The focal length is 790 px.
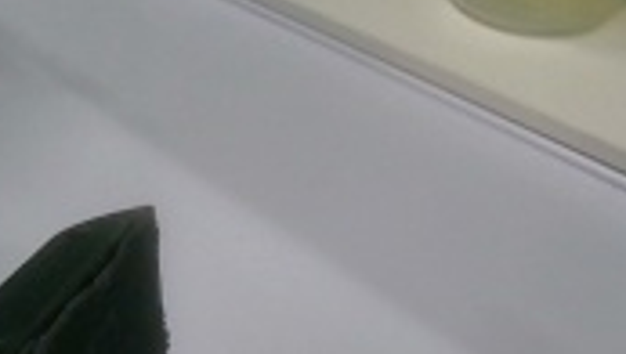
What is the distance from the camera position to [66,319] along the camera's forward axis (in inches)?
2.96

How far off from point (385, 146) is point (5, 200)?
13.6 cm

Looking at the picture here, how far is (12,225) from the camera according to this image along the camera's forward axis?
27.5 cm

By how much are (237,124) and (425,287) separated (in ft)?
0.348

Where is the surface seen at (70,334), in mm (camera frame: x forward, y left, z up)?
(76, 23, -15)

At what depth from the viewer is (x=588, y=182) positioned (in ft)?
0.837

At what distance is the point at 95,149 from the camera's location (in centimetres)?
29.9

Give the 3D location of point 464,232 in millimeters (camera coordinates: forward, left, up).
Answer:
(246, -48, -18)

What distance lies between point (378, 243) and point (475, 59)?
0.086m

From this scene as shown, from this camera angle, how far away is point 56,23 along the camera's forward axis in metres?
0.370

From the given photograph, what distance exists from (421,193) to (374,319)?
5.4 cm

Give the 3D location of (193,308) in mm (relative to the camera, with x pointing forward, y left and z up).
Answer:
(237, 35, -40)

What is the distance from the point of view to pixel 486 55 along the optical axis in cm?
28.9

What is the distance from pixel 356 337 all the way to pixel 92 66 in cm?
18.3

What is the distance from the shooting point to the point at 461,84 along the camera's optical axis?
28.3 centimetres

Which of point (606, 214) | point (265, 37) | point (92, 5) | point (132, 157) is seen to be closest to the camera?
point (606, 214)

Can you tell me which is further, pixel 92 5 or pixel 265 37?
pixel 92 5

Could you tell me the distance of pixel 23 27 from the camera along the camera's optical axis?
37.2 centimetres

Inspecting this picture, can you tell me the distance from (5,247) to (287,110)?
111 mm

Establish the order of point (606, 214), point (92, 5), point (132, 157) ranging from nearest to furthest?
point (606, 214)
point (132, 157)
point (92, 5)

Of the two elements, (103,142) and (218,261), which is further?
(103,142)

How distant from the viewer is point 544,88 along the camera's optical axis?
270 mm

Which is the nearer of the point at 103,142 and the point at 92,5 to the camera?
the point at 103,142
